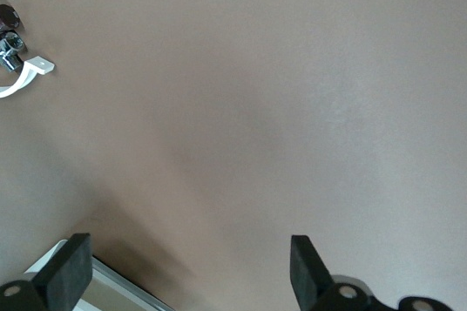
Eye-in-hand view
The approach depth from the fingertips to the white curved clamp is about 25.5 centimeters.
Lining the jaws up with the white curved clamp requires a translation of 20.4 centimeters to the left and 11.3 centimeters up.
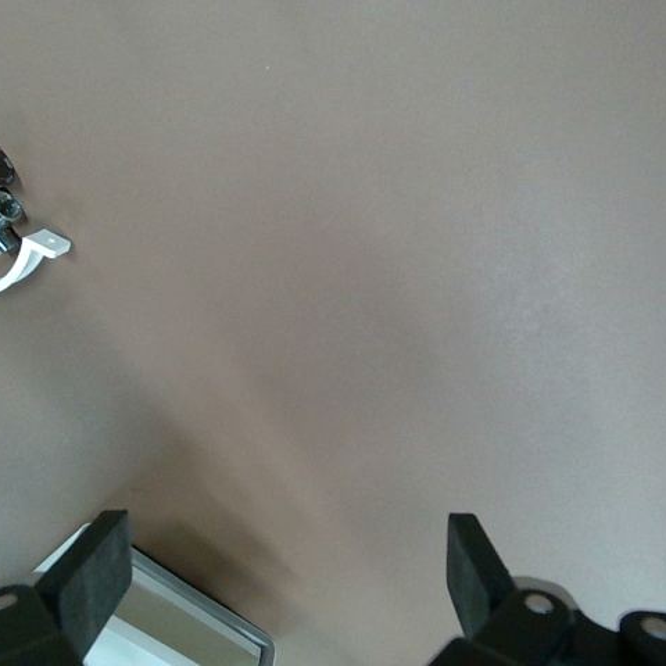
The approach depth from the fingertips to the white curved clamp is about 25.1 centimeters.
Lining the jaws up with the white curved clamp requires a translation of 20.5 centimeters to the left and 11.1 centimeters up.
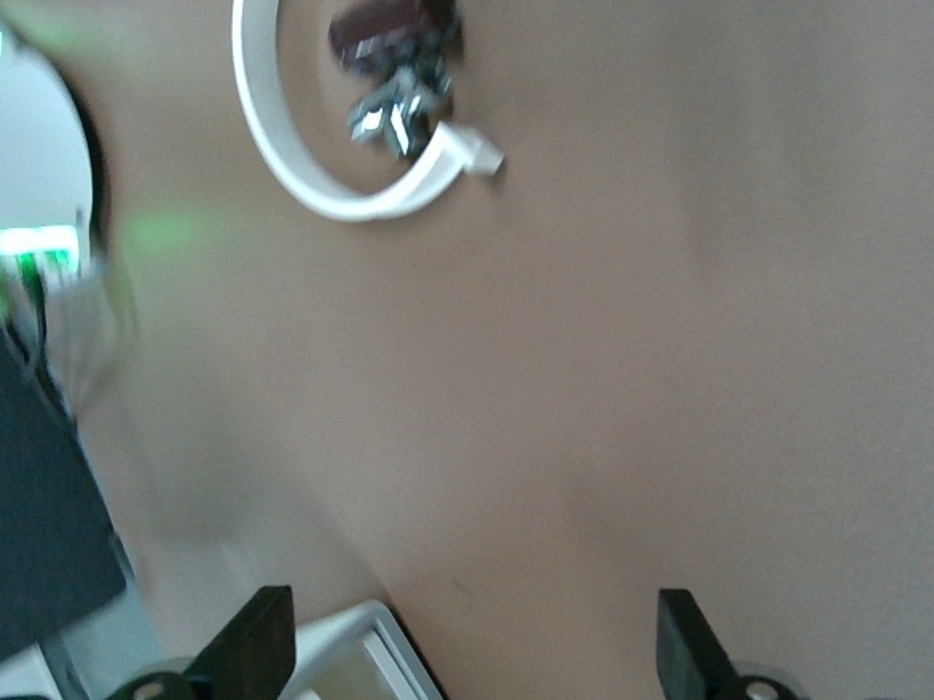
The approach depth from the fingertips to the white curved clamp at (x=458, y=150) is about 13.4 centimeters.
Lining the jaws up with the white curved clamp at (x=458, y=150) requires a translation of 1.6 centimeters to the left and 16.1 centimeters up.
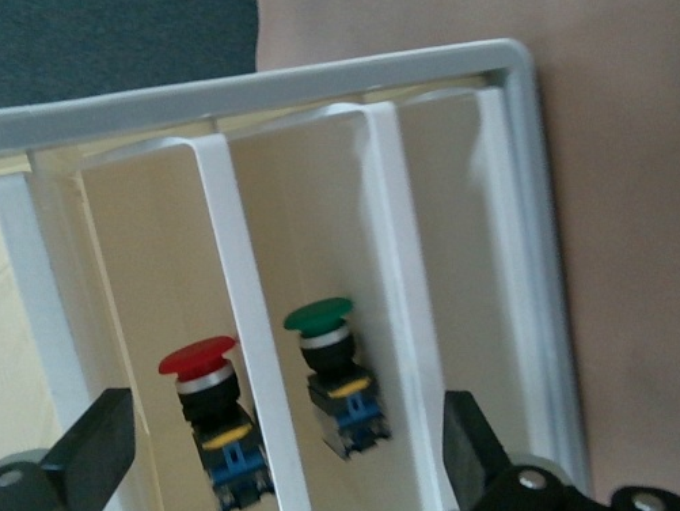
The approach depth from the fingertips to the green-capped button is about 11.3 centimeters.
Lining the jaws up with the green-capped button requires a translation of 0.9 centimeters to the right and 0.2 centimeters up.
